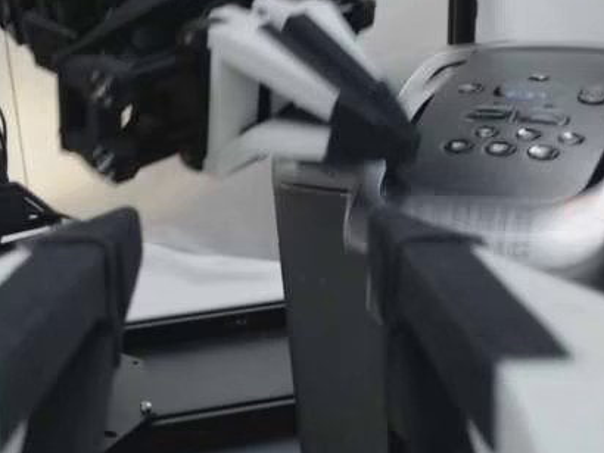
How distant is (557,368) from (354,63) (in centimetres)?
26.1

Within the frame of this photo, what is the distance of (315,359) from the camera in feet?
1.561

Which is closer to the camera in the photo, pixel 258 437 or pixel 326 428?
pixel 326 428

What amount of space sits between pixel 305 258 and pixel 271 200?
2.065ft

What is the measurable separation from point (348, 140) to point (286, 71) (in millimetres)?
32

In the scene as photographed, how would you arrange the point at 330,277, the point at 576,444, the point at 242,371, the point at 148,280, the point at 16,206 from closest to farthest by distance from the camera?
the point at 576,444 < the point at 330,277 < the point at 16,206 < the point at 242,371 < the point at 148,280

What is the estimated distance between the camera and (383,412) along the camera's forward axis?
1.526 ft

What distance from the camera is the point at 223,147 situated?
36.4cm

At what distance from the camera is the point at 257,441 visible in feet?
2.408

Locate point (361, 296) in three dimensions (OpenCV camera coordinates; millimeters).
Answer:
(28, 33, 446)

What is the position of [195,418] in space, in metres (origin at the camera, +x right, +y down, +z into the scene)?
(-0.084, 0.151, 0.733)

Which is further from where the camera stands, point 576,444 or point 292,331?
point 292,331

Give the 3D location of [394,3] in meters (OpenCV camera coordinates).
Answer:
(0.100, -0.245, 1.038)

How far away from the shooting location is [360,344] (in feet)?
1.498

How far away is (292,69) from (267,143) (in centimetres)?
3.9

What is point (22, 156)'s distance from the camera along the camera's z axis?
1.081m

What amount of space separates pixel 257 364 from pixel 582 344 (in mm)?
776

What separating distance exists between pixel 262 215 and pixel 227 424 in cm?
38.5

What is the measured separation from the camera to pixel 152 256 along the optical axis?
1.077 m

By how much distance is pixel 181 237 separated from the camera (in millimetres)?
1102

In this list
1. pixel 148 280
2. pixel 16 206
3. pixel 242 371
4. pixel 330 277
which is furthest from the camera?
pixel 148 280

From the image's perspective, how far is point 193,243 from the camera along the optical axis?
1.107m

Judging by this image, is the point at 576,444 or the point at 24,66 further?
the point at 24,66
